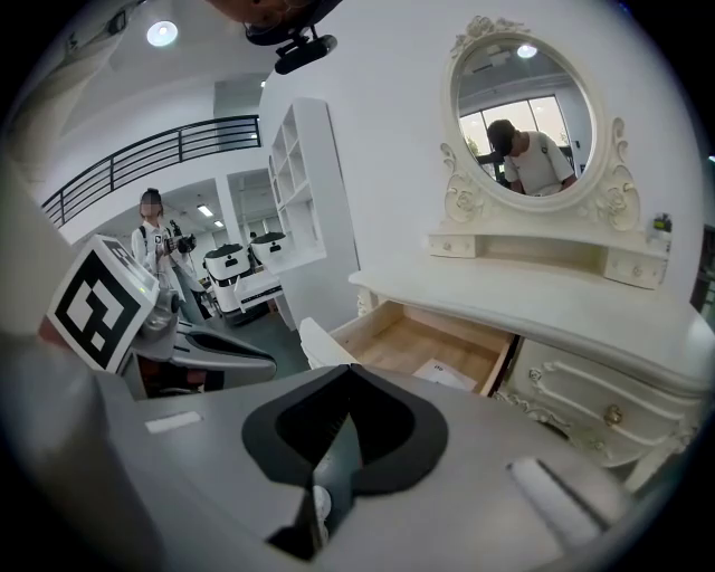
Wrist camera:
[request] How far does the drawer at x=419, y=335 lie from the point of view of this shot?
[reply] around 411 mm
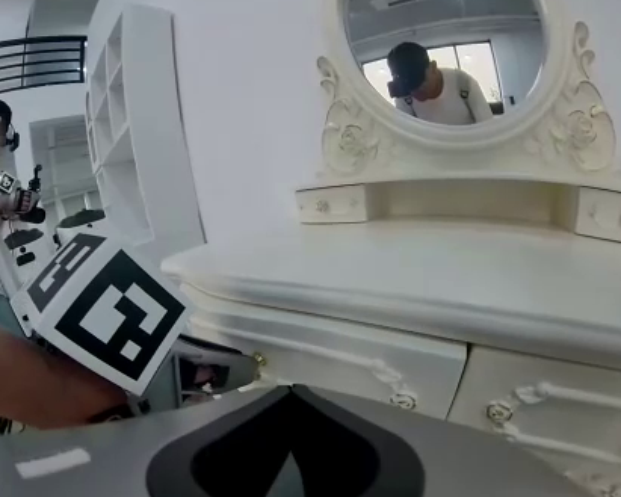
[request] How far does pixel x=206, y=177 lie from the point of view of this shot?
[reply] around 915 mm
